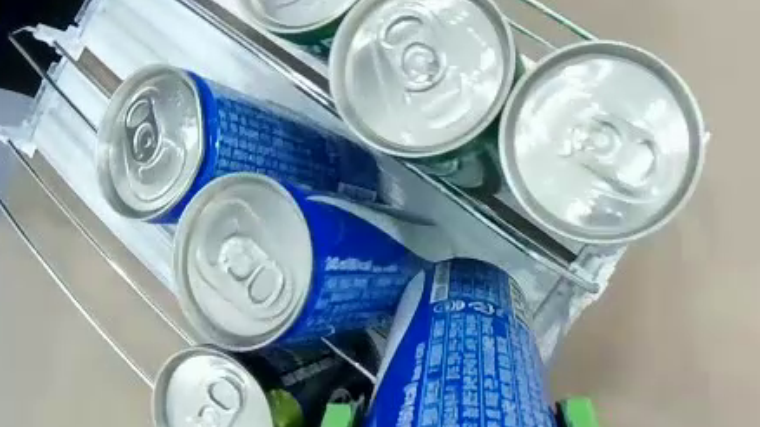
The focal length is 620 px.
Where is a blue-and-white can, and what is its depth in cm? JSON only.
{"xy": [280, 262], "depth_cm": 16.7}
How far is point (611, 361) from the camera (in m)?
0.293
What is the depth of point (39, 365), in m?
0.376
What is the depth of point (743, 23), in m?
0.277
